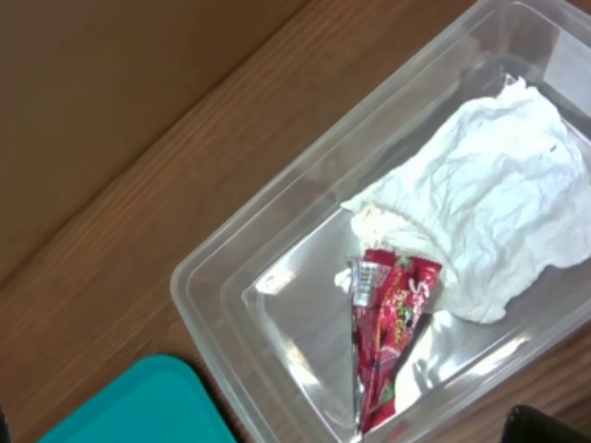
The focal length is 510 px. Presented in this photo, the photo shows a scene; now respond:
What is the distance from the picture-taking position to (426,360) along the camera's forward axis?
402 mm

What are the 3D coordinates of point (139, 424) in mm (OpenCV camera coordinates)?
(-147, 192, 463)

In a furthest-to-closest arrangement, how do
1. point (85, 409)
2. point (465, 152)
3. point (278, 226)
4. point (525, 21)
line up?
point (85, 409) → point (278, 226) → point (465, 152) → point (525, 21)

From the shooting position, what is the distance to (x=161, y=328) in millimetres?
485

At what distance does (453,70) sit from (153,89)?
0.875 feet

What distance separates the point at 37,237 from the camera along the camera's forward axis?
54.2cm

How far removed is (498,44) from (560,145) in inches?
3.45

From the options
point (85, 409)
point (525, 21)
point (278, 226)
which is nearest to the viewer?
point (525, 21)

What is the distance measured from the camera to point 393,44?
1.566ft

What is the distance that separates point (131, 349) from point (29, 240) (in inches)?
6.88

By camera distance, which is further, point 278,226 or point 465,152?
point 278,226

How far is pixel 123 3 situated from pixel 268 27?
0.514ft

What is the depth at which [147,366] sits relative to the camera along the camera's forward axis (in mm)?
471

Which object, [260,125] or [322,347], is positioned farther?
[260,125]

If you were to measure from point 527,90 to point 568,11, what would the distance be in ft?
0.296

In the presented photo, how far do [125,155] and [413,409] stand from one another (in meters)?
0.369

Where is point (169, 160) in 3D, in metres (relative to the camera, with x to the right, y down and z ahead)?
(-0.132, -0.064, 0.528)

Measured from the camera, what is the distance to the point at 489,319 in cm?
37.8

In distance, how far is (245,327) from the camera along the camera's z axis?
45.5cm

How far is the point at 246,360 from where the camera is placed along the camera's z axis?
1.387 feet

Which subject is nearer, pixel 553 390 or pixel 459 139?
pixel 553 390

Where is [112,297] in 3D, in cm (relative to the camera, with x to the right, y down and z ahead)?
(-18.9, 7.8, 51.1)

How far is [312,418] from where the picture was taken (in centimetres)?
41.8
